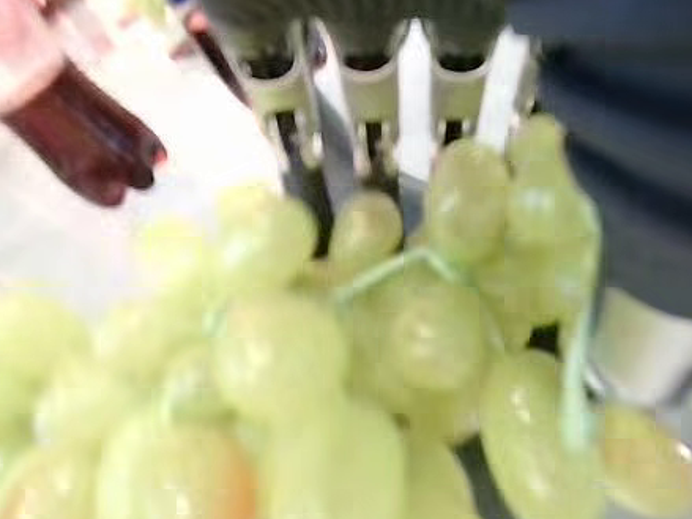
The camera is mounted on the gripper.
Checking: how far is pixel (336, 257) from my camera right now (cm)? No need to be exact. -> 12 centimetres.
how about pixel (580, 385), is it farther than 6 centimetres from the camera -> Yes.
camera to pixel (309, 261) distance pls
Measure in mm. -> 126 millimetres.
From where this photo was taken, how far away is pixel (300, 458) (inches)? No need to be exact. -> 4 inches.
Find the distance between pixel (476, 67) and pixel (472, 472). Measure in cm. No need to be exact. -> 10 centimetres.
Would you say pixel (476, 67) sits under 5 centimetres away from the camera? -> No.
